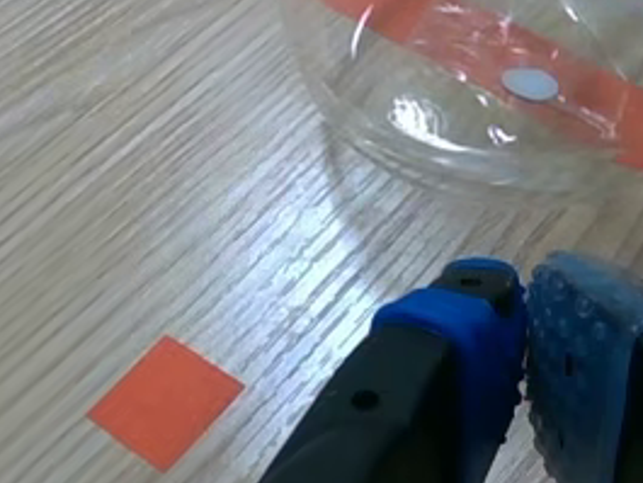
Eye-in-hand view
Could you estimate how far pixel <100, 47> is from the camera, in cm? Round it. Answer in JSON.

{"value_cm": 23}

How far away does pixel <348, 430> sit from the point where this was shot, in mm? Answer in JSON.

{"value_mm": 86}

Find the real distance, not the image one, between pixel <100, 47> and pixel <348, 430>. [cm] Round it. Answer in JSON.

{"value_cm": 16}

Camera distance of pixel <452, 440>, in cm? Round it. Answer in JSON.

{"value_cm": 10}

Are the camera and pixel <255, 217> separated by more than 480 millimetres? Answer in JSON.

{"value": false}

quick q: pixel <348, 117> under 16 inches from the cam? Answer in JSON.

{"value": true}

